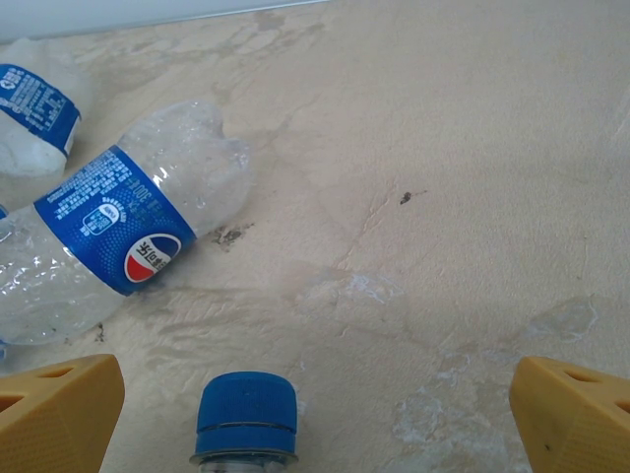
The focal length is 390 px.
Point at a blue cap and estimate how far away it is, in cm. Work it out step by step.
Position in the image: (246, 414)
Edges: (198, 418), (296, 413)
Size in pixels = √((296 − 198)² + (418 − 413)²) = 98 px
Actual size ≈ 2.9 cm
Depth = focal length × actual size ÷ size in pixels = 390 × 2.9 ÷ 98 = 11.5 cm
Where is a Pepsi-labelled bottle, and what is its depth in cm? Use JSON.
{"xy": [118, 232], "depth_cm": 15.6}
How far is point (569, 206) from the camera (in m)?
0.18
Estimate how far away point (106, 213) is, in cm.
15.4
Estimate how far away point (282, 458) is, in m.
0.11
